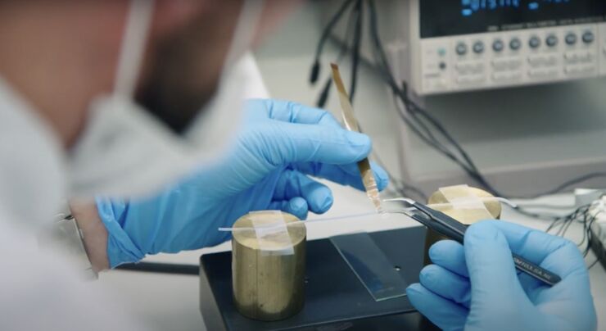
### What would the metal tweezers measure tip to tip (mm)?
110

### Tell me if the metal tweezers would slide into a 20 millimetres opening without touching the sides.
yes

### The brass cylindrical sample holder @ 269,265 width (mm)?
42

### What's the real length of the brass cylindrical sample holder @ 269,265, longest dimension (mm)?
63

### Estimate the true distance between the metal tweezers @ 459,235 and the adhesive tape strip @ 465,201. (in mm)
43

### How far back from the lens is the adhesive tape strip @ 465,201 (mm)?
736

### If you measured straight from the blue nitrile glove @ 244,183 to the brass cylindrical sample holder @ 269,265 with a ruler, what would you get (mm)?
102

